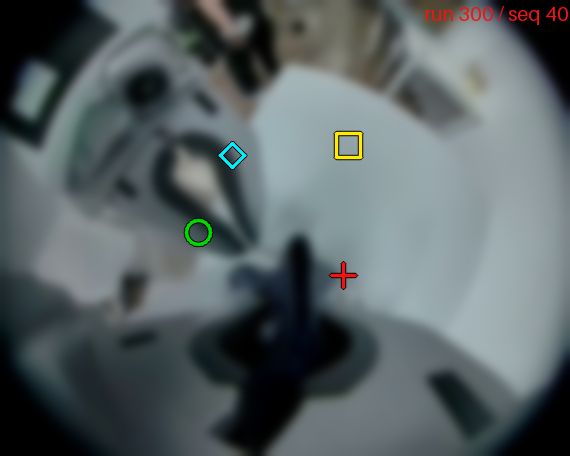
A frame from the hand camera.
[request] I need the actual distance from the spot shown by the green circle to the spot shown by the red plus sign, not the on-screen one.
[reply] About 29.9 centimetres.
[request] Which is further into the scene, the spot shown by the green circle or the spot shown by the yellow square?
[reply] The spot shown by the yellow square.
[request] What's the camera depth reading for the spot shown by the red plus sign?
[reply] About 28.7 centimetres.
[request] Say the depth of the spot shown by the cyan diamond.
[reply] About 7.1 centimetres.
